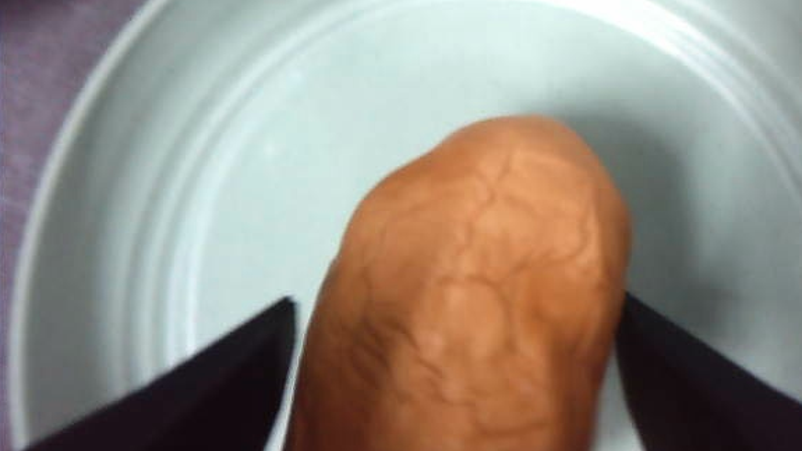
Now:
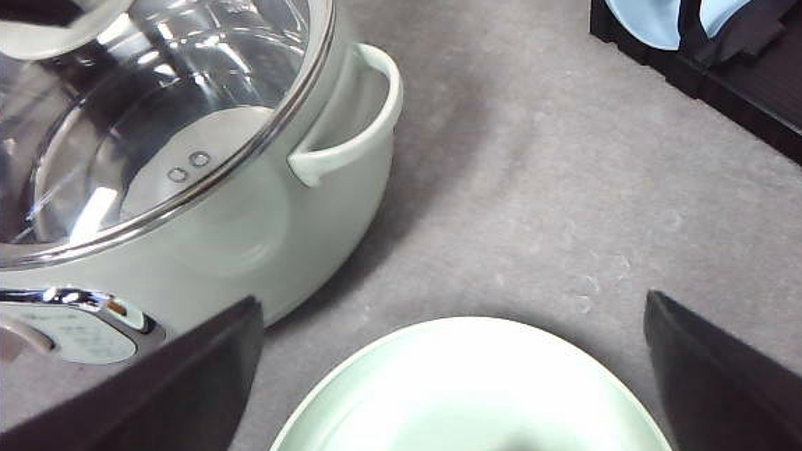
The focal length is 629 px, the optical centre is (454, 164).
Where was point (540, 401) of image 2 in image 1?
[585, 43]
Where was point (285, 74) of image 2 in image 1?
out of view
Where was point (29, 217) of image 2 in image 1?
out of view
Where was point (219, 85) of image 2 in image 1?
out of view
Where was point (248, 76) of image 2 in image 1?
out of view
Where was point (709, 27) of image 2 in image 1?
out of view
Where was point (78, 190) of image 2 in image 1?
out of view
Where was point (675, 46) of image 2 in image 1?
out of view
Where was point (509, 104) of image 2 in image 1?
out of view
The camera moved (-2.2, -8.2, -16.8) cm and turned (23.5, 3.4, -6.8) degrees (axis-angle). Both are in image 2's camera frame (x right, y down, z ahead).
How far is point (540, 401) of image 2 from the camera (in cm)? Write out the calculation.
Match in image 1: (585, 43)
Lens distortion: small
Corrected for the turn = (585, 43) rotated by (-23.5, -3.4, 6.8) degrees = (545, 318)
Disparity in y = 318 - 401 = -83 px
Pixels from centre = 318 - 164 = 154 px
Depth = (focal length * move down - pixels from centre * move ahead) / disparity = (629 * (-8.2) - 154 * (-16.8)) / (-83) = (-5157.8 - (-2587.2)) / (-83) = -2570.6 / (-83) = 31.0 cm
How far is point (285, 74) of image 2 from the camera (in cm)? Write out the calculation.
Match in image 1: out of view, so can't triangulate
Depth ≈ 40.8 cm
